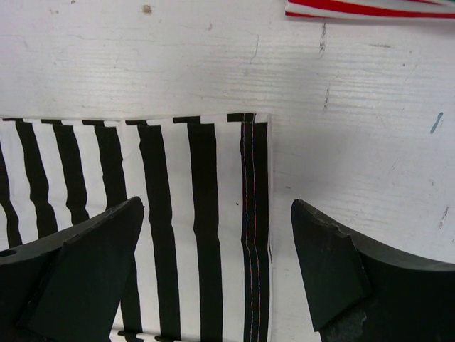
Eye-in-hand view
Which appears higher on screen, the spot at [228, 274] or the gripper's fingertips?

the gripper's fingertips

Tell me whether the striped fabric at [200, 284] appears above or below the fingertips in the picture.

below

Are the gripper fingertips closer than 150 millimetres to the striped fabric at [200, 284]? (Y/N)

Y

